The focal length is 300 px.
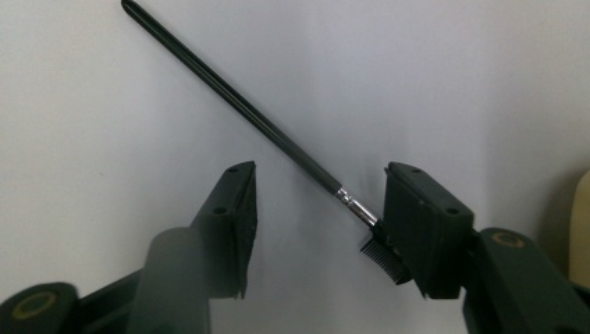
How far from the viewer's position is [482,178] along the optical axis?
0.398 ft

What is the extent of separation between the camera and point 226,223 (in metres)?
0.068

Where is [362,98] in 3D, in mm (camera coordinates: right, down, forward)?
(27, -27, 120)

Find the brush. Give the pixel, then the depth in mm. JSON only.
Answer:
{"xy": [244, 113], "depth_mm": 122}

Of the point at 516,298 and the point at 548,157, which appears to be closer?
the point at 516,298

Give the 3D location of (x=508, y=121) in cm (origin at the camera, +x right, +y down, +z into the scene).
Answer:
(8.4, -1.8, 11.7)

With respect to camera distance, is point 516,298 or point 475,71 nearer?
point 516,298

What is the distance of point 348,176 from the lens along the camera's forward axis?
126 millimetres

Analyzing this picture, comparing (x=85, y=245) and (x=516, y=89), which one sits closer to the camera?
(x=516, y=89)

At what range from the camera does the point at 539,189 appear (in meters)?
0.120

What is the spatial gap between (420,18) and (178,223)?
131 mm

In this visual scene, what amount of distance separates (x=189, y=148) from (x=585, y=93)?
0.514 ft

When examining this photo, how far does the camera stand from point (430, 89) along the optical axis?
4.63 inches

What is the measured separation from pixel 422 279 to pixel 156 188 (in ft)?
0.368

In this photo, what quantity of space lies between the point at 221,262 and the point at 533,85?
0.128 m

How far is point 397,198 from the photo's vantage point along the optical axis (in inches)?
3.49

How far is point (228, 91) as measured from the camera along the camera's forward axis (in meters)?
0.121

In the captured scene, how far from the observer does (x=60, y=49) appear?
12.8 cm
